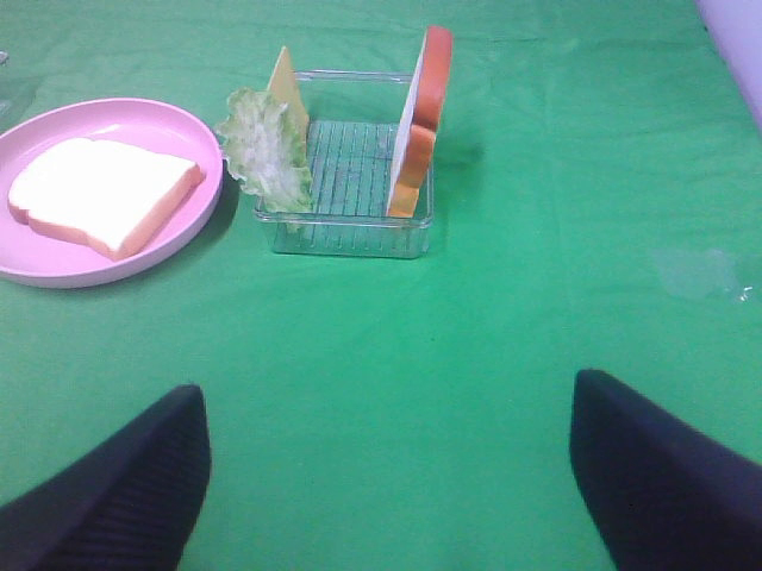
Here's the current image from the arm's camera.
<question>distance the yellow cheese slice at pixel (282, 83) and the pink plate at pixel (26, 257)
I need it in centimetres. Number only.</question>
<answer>24.2</answer>
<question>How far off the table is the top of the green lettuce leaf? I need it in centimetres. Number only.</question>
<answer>9.2</answer>
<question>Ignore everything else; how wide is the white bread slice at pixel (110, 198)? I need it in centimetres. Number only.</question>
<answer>13.0</answer>
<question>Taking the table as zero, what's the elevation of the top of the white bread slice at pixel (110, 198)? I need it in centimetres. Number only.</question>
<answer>2.6</answer>
